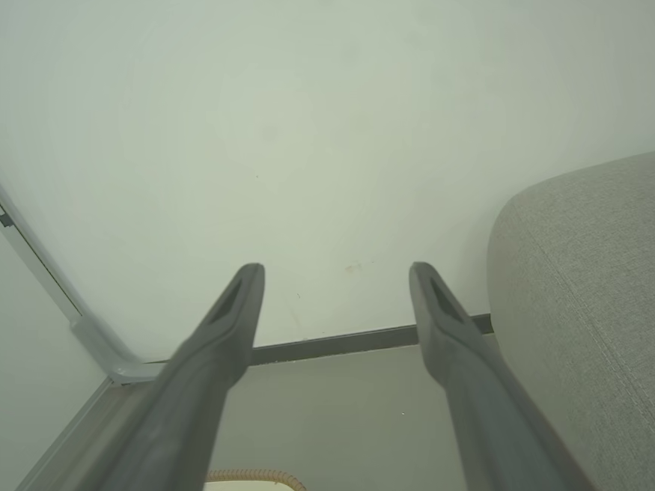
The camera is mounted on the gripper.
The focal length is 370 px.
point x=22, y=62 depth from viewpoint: 59.8 cm
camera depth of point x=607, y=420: 22.1 cm
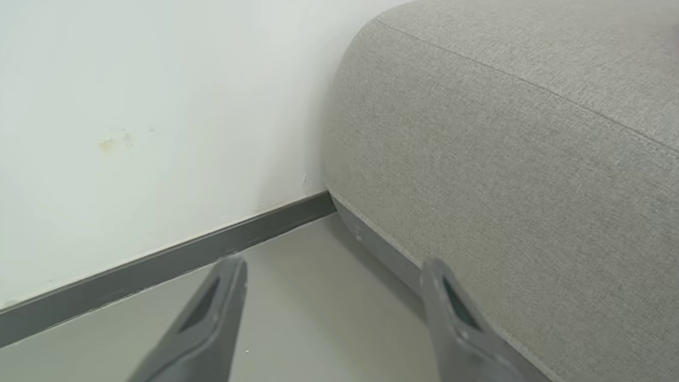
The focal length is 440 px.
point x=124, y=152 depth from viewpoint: 47.3 cm
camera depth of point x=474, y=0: 50.3 cm
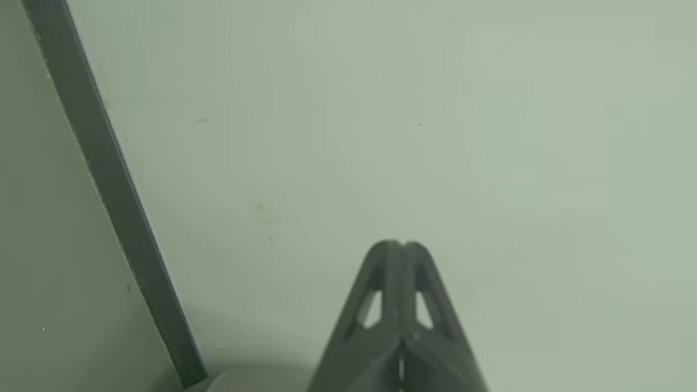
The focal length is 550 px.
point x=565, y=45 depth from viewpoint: 49.6 cm
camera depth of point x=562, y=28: 49.3 cm
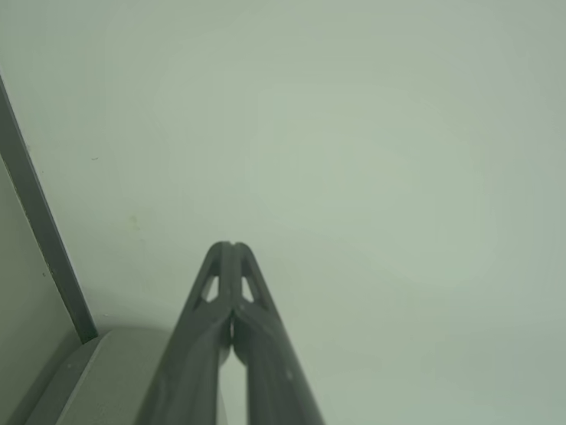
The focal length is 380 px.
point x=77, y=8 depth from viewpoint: 46.6 cm
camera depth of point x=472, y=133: 54.3 cm
